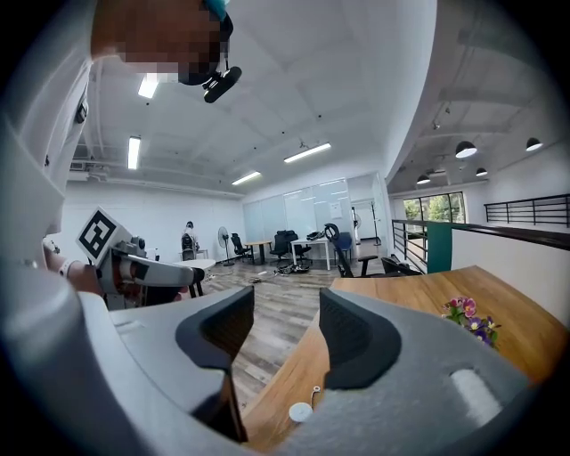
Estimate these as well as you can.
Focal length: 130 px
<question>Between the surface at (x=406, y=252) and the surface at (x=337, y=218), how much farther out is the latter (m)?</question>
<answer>1.4 m.</answer>
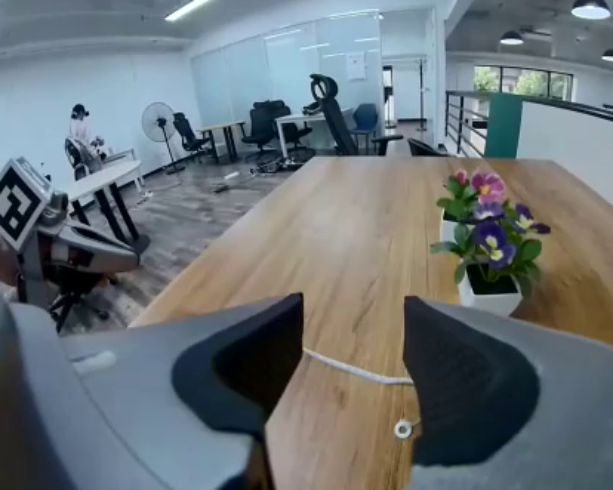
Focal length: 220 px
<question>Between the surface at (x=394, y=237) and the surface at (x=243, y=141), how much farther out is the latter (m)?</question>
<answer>3.2 m.</answer>
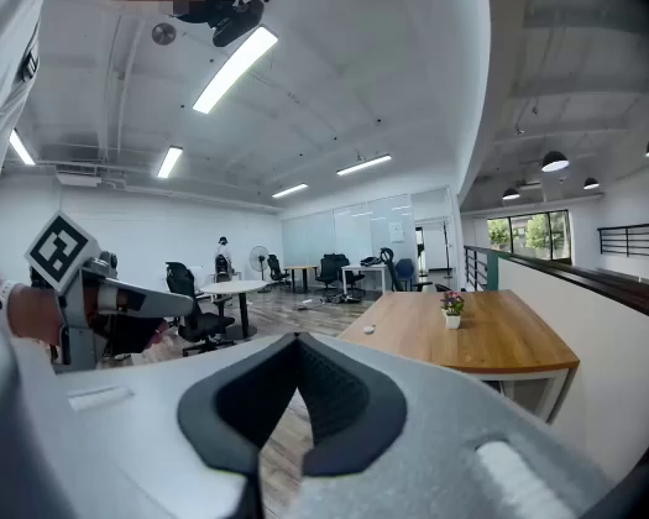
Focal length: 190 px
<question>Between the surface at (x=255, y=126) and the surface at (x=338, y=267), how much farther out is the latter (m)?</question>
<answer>1.9 m.</answer>
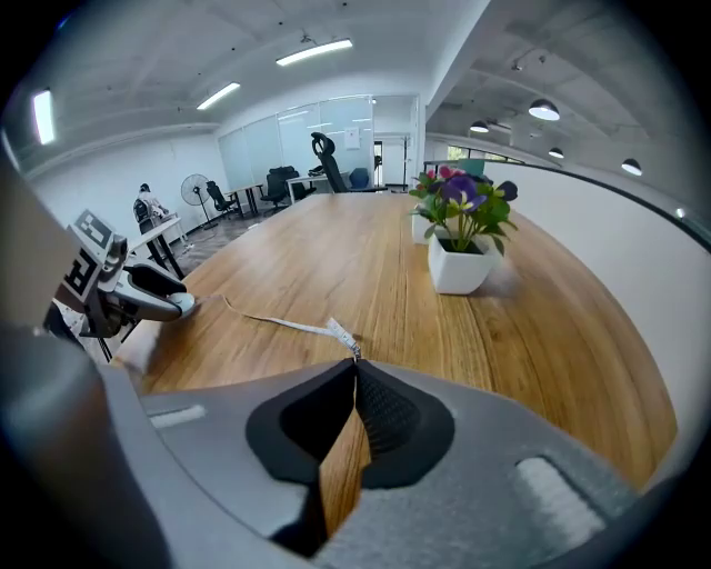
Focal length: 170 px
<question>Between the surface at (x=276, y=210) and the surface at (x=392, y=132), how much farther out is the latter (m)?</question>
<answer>0.7 m.</answer>
